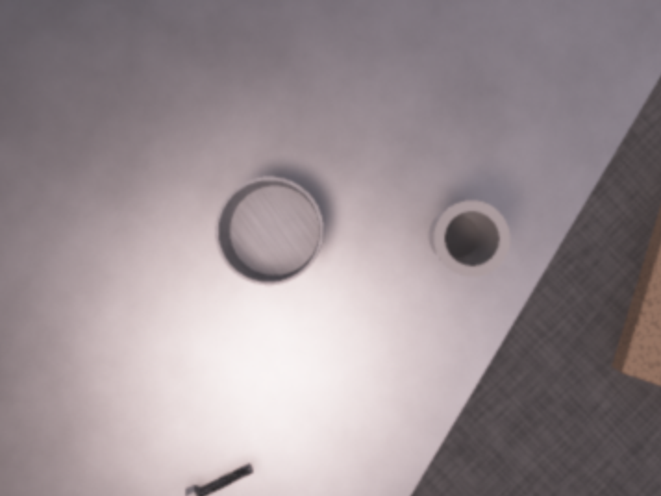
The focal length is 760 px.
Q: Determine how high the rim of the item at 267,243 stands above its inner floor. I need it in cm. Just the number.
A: 2
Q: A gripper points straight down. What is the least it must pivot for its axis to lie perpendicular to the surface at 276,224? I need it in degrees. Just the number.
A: 0
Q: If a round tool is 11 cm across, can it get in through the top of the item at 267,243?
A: no
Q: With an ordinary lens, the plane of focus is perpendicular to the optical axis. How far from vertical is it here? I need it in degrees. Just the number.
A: 86
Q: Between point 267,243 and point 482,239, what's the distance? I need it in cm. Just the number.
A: 11
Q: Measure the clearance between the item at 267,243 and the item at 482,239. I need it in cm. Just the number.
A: 5
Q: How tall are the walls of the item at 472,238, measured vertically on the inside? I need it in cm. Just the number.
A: 5
